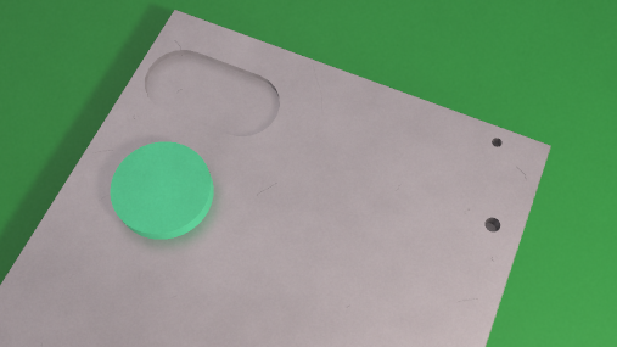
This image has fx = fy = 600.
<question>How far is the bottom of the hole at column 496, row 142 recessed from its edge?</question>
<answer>0.2 in.</answer>
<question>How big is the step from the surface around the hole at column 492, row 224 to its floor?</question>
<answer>0.3 in.</answer>
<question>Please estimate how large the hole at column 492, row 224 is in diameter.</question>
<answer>0.3 in.</answer>
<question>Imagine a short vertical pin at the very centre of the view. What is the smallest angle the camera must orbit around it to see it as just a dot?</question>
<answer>25 deg.</answer>
